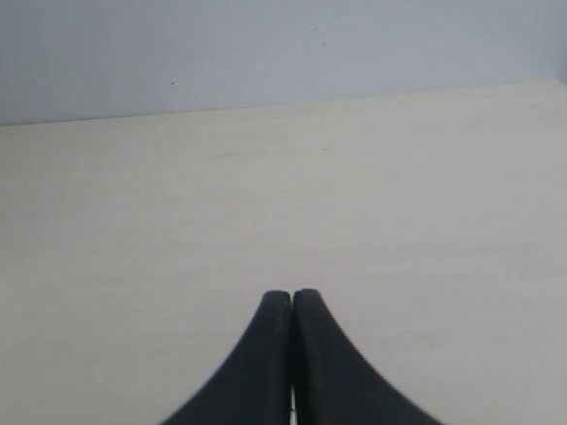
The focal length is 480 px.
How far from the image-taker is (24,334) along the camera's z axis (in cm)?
36.1

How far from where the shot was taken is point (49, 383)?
12.78 inches

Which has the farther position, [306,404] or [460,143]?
[460,143]

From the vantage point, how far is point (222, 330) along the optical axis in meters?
0.35

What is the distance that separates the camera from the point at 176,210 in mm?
477

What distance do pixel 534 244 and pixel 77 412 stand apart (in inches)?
14.14

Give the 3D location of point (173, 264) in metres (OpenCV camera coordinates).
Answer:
(-0.093, 0.044, 0.413)

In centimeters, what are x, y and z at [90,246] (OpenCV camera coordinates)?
(-17.4, 3.1, 44.0)

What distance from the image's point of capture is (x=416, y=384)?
30.5 centimetres

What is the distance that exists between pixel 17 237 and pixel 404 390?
0.37 metres

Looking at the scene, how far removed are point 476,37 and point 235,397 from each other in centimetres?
66.2

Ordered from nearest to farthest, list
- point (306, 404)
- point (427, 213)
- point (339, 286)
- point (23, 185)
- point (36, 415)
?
point (306, 404) → point (36, 415) → point (339, 286) → point (427, 213) → point (23, 185)

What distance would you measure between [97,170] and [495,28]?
527 millimetres

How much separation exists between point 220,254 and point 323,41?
0.34 meters

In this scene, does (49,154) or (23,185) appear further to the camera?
(49,154)

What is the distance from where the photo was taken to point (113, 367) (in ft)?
1.09

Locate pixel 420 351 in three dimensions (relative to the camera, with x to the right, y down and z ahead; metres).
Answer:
(0.090, 0.091, 0.323)

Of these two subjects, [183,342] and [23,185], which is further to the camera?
[23,185]

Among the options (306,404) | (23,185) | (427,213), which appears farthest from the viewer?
(23,185)

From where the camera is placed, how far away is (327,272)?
0.39 metres

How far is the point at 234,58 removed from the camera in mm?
627

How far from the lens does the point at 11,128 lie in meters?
0.67

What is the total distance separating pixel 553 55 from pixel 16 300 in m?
0.69
